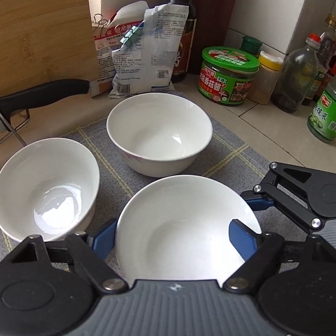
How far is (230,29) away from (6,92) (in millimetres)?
438

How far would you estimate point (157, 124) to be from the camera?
0.870 ft

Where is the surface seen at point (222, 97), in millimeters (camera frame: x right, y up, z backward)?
(92, 122, -338)

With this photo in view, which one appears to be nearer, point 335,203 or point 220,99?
point 335,203

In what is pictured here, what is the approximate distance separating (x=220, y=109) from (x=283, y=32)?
0.707 feet

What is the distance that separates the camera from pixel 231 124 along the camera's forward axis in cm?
31.9

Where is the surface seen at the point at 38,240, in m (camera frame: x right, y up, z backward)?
(-0.062, -0.034, -0.082)

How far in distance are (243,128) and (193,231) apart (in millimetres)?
212

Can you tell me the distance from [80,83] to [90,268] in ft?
0.794

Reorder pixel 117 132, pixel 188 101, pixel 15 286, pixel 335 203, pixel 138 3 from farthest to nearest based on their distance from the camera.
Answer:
pixel 138 3 → pixel 188 101 → pixel 117 132 → pixel 335 203 → pixel 15 286

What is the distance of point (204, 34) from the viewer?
33.6cm

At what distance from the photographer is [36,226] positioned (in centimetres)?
17.5

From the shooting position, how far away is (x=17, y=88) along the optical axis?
198 millimetres

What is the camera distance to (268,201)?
15.9cm

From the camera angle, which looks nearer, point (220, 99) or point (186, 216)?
point (186, 216)

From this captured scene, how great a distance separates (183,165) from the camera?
0.203 meters

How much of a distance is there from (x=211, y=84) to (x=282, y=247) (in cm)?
30.9

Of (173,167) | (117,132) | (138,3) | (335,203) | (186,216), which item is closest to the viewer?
(335,203)

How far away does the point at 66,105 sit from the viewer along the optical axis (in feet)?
1.013

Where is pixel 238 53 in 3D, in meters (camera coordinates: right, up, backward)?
(0.129, 0.216, -0.336)

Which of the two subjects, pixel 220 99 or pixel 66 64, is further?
pixel 220 99

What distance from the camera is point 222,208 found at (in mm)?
166

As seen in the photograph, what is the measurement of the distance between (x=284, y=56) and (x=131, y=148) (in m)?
0.349
